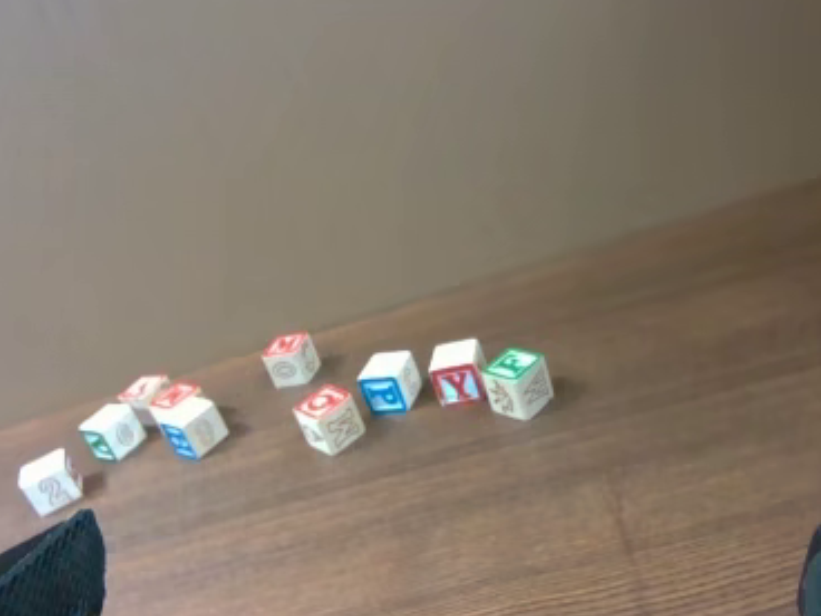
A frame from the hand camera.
**lateral delta fingertips to the blue-print cube near (387, 380)
[a] 4.6 centimeters to the left [b] 4.6 centimeters to the right**
[a] 4.6 centimeters to the left

**Give the along-axis distance from the fingertip plane to the red-faced cube near (456, 360).
[a] 16.7 centimeters [b] 33.2 centimeters**
[b] 33.2 centimeters

**What's the approach-axis offset to the blue-print cube near (387, 380) from the fingertips?
[a] 68.9 centimeters [b] 33.6 centimeters**
[b] 33.6 centimeters

